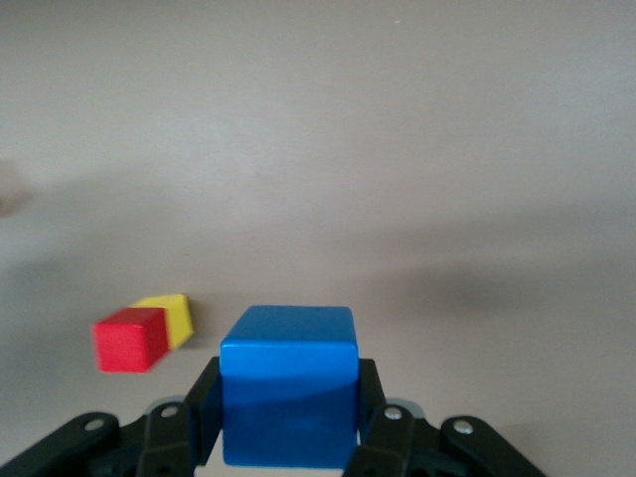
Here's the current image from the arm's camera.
Give me the direct distance from the blue block at (288, 357) to the red block at (131, 338). Roughly is fine. Tell me briefly.
Around 10 inches.
Width of the red block at (131, 338) greater than 6.1 inches?
no
Of the blue block at (288, 357) and the red block at (131, 338), which one is farther from the camera? Answer in a sentence.
The red block is more distant.
